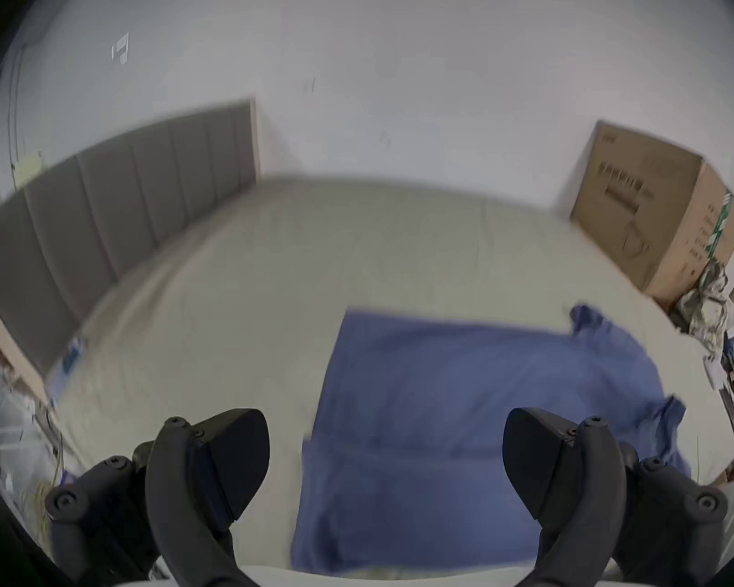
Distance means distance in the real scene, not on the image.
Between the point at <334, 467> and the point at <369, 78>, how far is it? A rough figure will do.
About 116 cm.
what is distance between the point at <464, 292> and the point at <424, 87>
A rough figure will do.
About 85 cm.
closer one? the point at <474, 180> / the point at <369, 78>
The point at <369, 78>.
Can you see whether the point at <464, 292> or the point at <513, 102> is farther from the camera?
The point at <513, 102>.
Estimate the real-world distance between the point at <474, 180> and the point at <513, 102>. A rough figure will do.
About 39 cm.
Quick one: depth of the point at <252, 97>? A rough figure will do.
About 86 cm.
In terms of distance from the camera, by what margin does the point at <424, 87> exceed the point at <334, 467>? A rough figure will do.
About 52 cm.
